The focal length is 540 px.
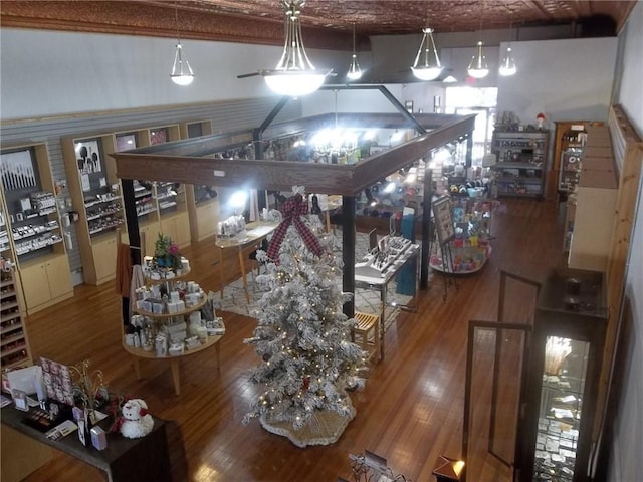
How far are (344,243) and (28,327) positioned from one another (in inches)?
205

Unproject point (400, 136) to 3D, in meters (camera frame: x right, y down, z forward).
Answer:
(2.14, -2.85, 14.54)

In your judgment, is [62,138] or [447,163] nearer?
[62,138]

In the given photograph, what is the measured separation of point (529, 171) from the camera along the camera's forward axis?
14750mm

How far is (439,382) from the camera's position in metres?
6.37

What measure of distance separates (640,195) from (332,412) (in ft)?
11.9

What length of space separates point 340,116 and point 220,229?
4146mm

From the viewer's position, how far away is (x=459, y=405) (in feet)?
19.4

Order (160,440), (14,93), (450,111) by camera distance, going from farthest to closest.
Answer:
(450,111)
(14,93)
(160,440)

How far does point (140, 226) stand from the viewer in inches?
403

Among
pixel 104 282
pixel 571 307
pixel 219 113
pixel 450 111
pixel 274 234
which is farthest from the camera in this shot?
pixel 450 111

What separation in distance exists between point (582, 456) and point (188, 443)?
3.63m

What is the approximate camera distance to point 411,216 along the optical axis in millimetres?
9000

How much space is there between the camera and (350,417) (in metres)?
5.68

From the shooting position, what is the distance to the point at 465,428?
470cm

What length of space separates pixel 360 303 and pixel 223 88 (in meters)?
6.16

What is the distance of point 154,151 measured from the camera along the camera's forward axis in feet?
23.0

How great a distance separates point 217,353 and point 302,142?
18.4ft

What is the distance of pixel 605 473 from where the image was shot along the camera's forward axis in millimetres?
4574

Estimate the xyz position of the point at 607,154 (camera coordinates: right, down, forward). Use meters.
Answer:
(3.84, -1.17, 7.19)

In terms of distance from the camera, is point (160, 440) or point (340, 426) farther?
point (340, 426)

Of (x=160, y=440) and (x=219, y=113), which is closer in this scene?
(x=160, y=440)

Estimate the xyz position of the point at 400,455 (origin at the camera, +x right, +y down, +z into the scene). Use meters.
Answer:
(0.77, 2.09, 5.20)
